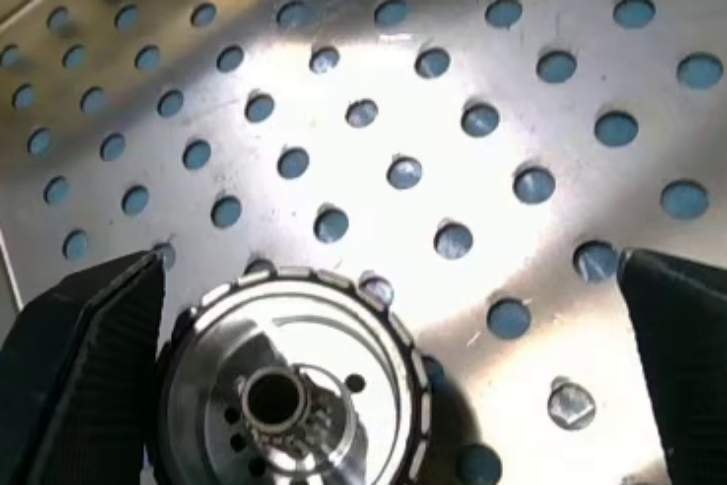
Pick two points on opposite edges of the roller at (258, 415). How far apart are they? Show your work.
Physical span ≈ 3.2 cm
Opposite edges: (159, 405), (429, 434)
Apparent span = √((429 − 159)² + (434 − 405)²) = 272 px
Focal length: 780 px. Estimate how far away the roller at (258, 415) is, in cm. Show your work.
Distance from the camera = focal length × physical span / apparent span = 780 × 3.2 / 272 = 9.2 cm
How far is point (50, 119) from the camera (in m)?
0.17
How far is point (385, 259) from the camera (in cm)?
13.3
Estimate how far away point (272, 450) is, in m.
0.09
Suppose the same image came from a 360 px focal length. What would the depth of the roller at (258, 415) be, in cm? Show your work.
Distance from the camera = focal length × physical span / apparent span = 360 × 3.2 / 272 = 4.2 cm
